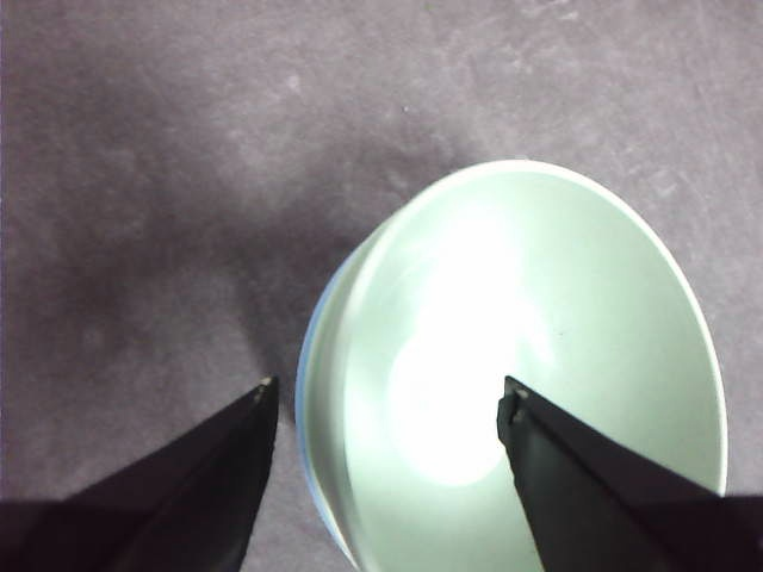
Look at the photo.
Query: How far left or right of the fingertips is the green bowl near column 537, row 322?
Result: 59 millimetres to the right
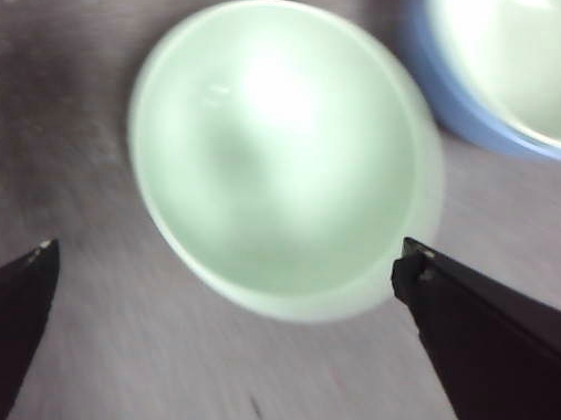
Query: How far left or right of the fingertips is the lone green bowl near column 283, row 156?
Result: 28 millimetres to the right
